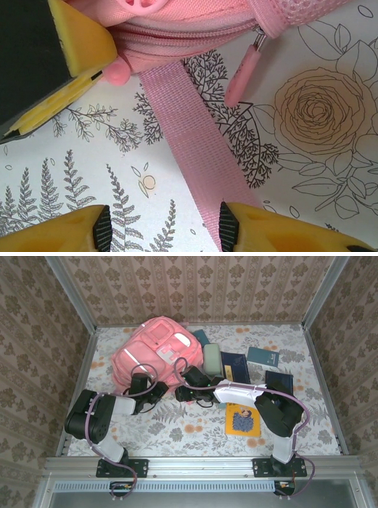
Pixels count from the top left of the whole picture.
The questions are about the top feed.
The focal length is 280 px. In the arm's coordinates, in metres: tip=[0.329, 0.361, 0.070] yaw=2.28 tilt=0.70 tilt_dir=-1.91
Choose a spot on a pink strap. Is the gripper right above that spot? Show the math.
Pink strap: at (196, 152)
Spot straight below the gripper: (204, 194)
Gap right in the picture ~ -0.003 m
Gap up in the picture ~ 0.021 m
Picture right, in the arm's axes = (cos(yaw), sin(yaw)) = (cos(2.28), sin(2.28)) = (-0.651, 0.759)
Picture up, in the arm's axes = (-sin(yaw), cos(yaw)) = (-0.759, -0.651)
Move = gap right * picture right + gap up * picture up = -0.003 * (-0.651, 0.759) + 0.021 * (-0.759, -0.651) = (-0.014, -0.016) m
New position = tip + move = (0.329, 0.361) + (-0.014, -0.016) = (0.315, 0.345) m
Distance to move = sqrt((-0.014)**2 + (-0.016)**2) = 0.021 m
Lined up (within 0.02 m)? 0.021 >= 0.02, so no
